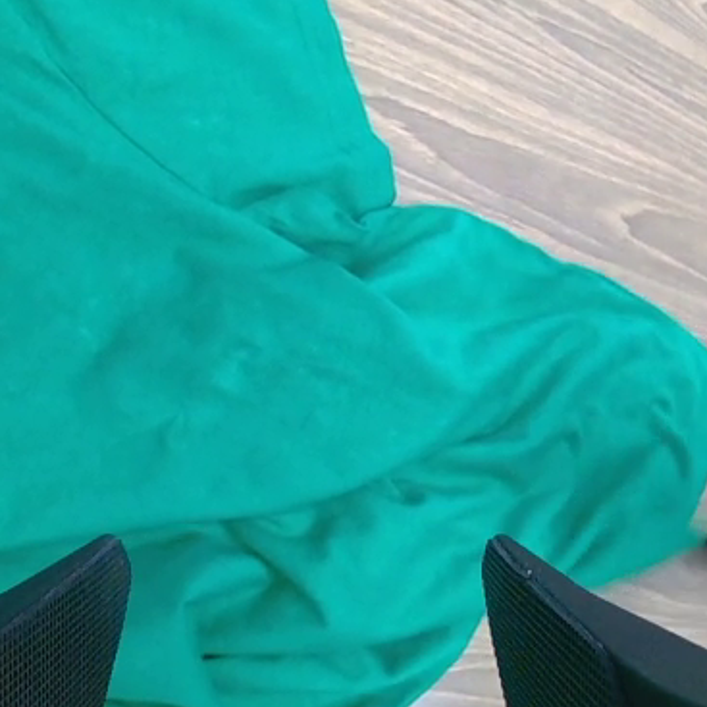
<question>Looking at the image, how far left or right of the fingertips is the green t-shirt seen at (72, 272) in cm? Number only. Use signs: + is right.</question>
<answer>-10.1</answer>
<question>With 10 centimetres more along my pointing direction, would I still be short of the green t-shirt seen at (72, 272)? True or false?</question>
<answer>True.</answer>
